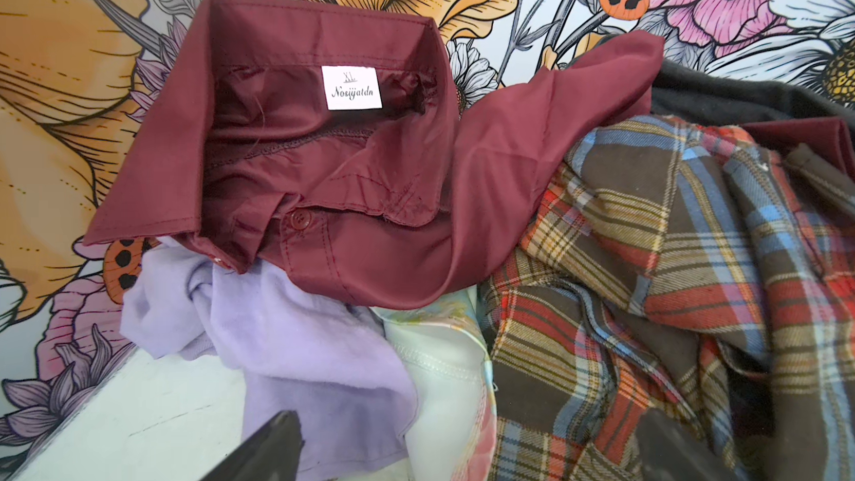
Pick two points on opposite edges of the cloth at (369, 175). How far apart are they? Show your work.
Physical size ≈ 17.0 cm
Edges: (357, 304), (385, 13)
Size in the image = √((385 − 357)² + (304 − 13)²) = 292 px
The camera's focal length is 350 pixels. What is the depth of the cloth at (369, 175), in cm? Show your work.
Distance from the camera = focal length × physical size ÷ size in the image = 350 × 17.0 ÷ 292 = 20.4 cm
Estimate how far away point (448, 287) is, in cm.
18.9
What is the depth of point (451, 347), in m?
0.183
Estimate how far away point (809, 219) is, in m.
0.173
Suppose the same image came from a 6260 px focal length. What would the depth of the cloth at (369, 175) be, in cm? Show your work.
Distance from the camera = focal length × physical size ÷ size in the image = 6260 × 17.0 ÷ 292 = 364.5 cm
